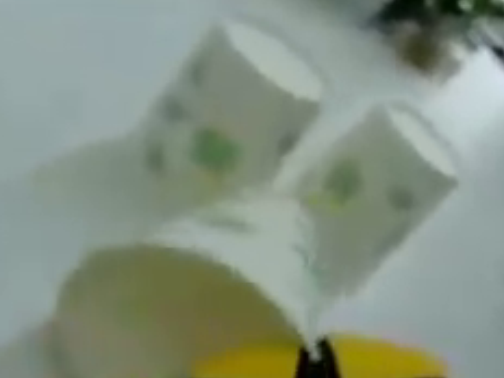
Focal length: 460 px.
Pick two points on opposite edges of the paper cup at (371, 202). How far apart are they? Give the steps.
True span: about 5.7 cm
Edge pixels: (323, 154), (406, 237)
Span in the image = sqrt((406 - 323)^2 + (237 - 154)^2) = 117 px
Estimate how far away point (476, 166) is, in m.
0.542
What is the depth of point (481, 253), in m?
0.376
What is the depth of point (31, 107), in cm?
19.0
